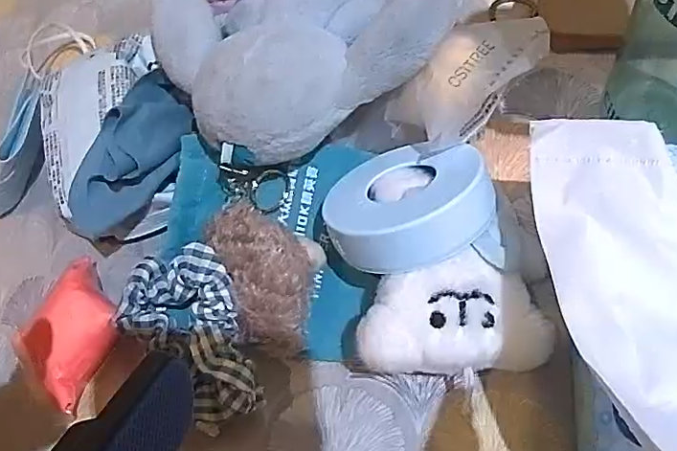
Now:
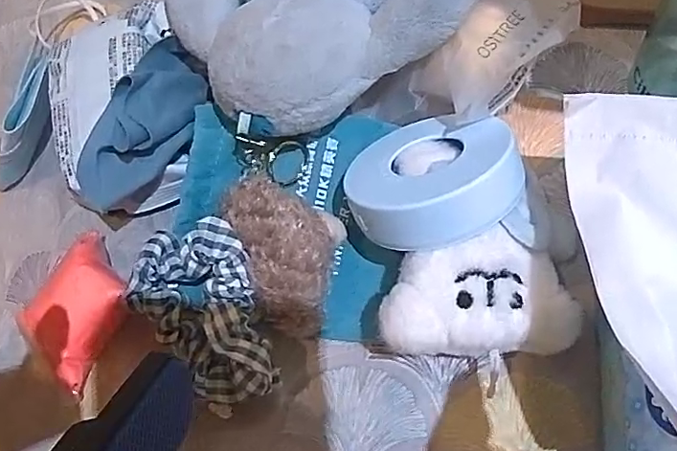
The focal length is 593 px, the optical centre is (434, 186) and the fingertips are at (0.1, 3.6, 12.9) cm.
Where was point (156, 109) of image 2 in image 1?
[144, 140]
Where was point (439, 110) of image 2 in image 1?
[414, 138]
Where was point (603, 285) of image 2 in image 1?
[568, 305]
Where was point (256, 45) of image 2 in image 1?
[236, 78]
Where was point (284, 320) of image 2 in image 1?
[266, 341]
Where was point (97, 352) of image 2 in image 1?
[90, 373]
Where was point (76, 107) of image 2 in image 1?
[67, 138]
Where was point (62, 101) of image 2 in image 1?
[54, 131]
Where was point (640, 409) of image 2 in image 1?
[607, 421]
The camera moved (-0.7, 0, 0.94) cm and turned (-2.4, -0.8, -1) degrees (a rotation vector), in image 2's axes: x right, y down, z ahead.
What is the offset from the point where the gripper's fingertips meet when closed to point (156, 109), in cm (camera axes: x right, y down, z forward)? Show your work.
Match in image 1: (144, 140)
Lens distortion: too large to triangulate
Depth by eye: about 22.9 cm
Right of the camera: about -11.7 cm
Down from the camera: about -3.3 cm
Offset = (right, down, depth) - fingertips = (-11.7, -3.3, 22.9) - (0.1, 3.6, 12.9) = (-11.8, -6.9, 10.0) cm
If I closed now, would that point be between the fingertips? no
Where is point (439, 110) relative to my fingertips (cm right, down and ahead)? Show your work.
Match in image 1: (414, 138)
Lens distortion: small
Corrected for the turn = (414, 138) rotated by (2.4, 0.8, 1) degrees = (423, 113)
Disparity in x = 423 - 439 = -16 px
Pixels from centre = 423 - 434 = -11 px
Depth = (focal length * move right - pixels from centre * move ahead) / disparity = (593 * (-0.7) - (-11) * 0.94) / (-16) = (-415.1 - (-10.34)) / (-16) = -404.76 / (-16) = 25.3 cm
Right of the camera = (x - centre x) * depth / focal length = (439 - 434) * 25.3 / 593 = 0.2 cm
Down from the camera = (y - centre y) * depth / focal length = (110 - 186) * 25.3 / 593 = -3.2 cm
Offset = (right, down, depth) - fingertips = (0.2, -3.2, 25.3) - (0.1, 3.6, 12.9) = (0.1, -6.8, 12.4) cm
If I closed now, would that point be between the fingertips? no
